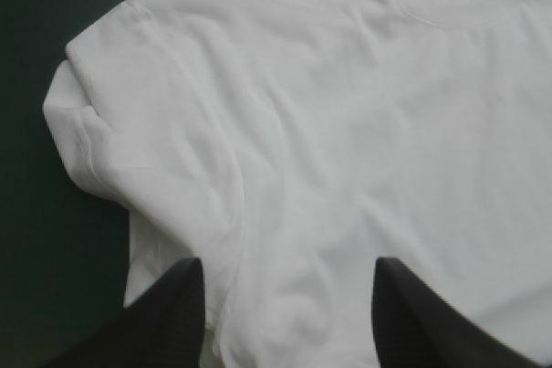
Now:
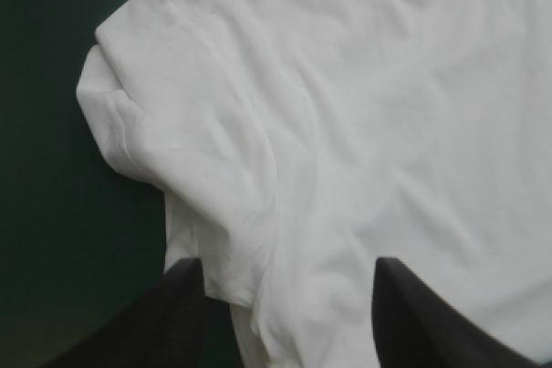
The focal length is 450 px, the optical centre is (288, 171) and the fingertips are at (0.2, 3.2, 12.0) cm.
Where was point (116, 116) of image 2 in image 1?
[83, 132]
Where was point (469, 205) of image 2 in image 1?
[430, 228]
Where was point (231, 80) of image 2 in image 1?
[202, 101]
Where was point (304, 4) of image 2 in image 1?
[276, 29]
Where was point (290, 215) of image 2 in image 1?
[256, 236]
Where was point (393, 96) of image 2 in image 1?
[360, 121]
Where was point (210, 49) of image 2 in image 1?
[182, 69]
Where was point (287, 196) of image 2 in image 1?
[254, 217]
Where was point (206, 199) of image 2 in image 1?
[172, 219]
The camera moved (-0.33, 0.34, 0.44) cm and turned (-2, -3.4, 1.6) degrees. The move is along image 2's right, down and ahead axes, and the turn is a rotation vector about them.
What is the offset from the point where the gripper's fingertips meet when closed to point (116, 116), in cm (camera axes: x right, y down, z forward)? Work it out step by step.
In image 1: (83, 132)
Lens distortion: small
With the camera's turn undone = (83, 132) rotated by (2, 3.4, -1.6) degrees = (113, 123)
Shift in y = 123 − 116 = 7 px, too small to triangulate
Depth by eye ≈ 25.6 cm
Right of the camera = (x − centre x) × depth / focal length = (116 − 288) × 25.6 / 450 = -9.8 cm
Down from the camera = (y − centre y) × depth / focal length = (116 − 171) × 25.6 / 450 = -3.1 cm
Offset = (right, down, depth) − fingertips = (-9.8, -3.1, 25.6) − (0.2, 3.2, 12.0) = (-10.0, -6.3, 13.6) cm
Between the fingers? no
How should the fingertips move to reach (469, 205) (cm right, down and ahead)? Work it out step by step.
In image 1: (430, 228)
Lens distortion: small
With the camera's turn undone = (430, 228) rotated by (2, 3.4, -1.6) degrees = (461, 209)
Shift in x = 461 − 469 = -8 px, too small to triangulate
Depth by eye ≈ 28.1 cm
Right of the camera = (x − centre x) × depth / focal length = (469 − 288) × 28.1 / 450 = 11.3 cm
Down from the camera = (y − centre y) × depth / focal length = (205 − 171) × 28.1 / 450 = 2.1 cm
Offset = (right, down, depth) − fingertips = (11.3, 2.1, 28.1) − (0.2, 3.2, 12.0) = (11.1, -1.1, 16.1) cm
Between the fingers? no
